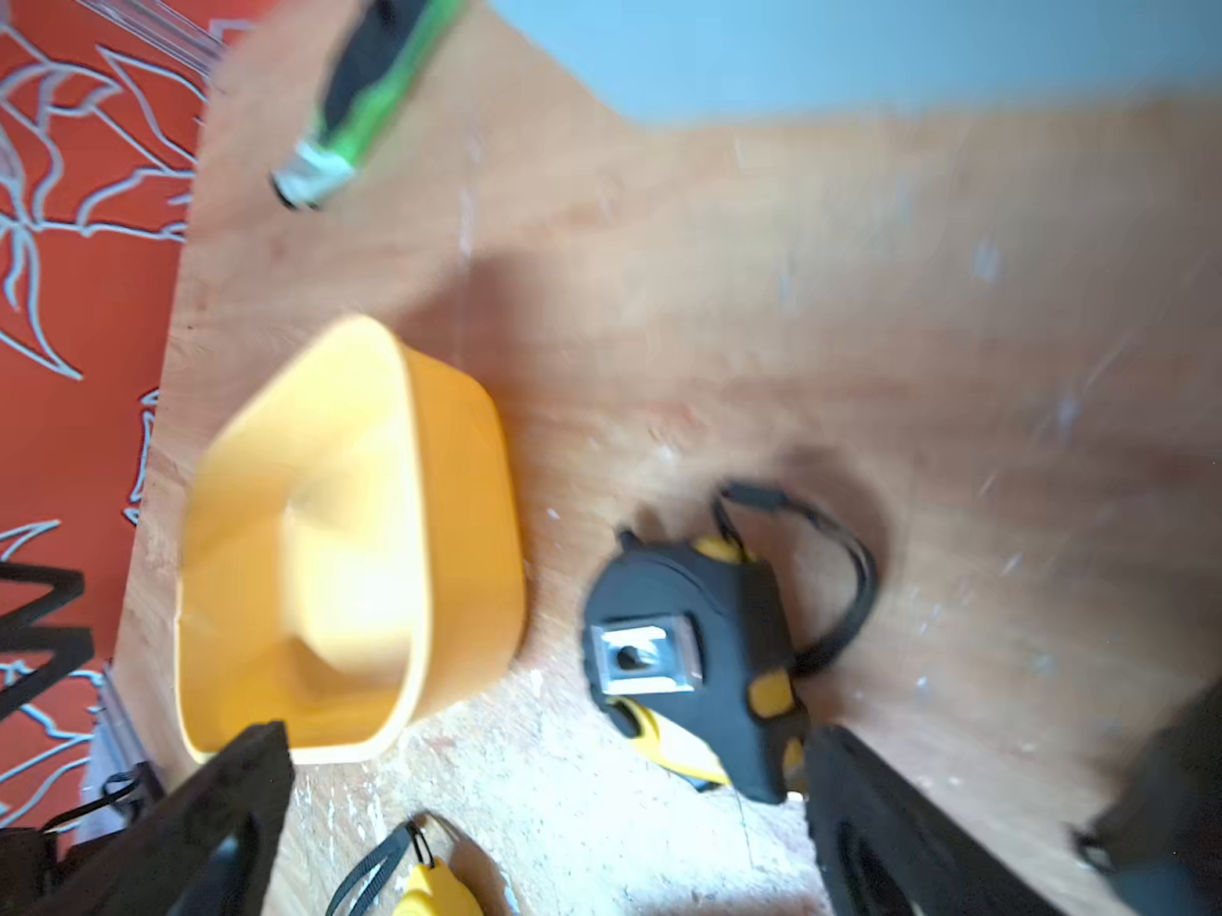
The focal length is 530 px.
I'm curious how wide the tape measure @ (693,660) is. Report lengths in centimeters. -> 7.1
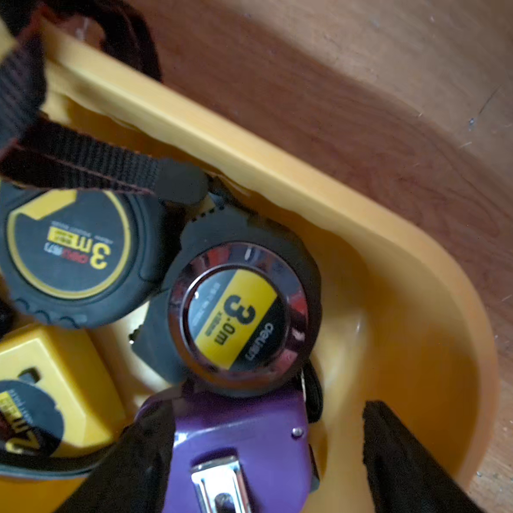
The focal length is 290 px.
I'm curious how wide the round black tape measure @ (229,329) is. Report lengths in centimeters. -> 5.5
